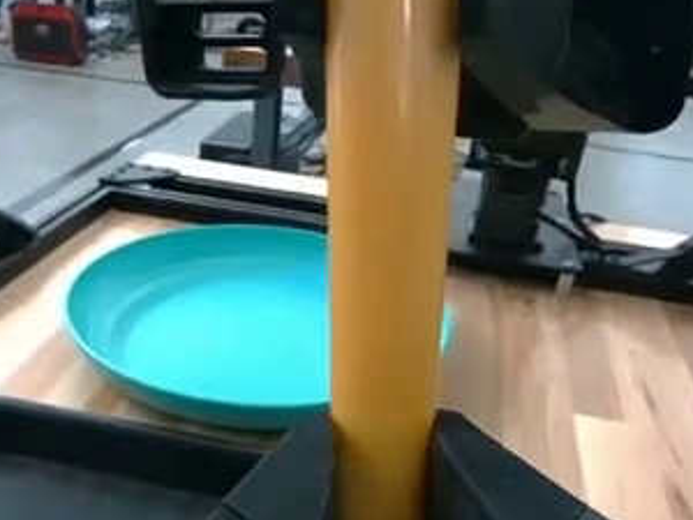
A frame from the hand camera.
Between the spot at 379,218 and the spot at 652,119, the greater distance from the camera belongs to the spot at 652,119.
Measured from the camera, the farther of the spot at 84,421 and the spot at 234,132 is the spot at 234,132.
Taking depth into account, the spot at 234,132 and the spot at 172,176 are 1.566 m apart.
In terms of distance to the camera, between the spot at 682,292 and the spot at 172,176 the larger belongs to the spot at 172,176.
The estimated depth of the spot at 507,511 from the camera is 0.072 m.
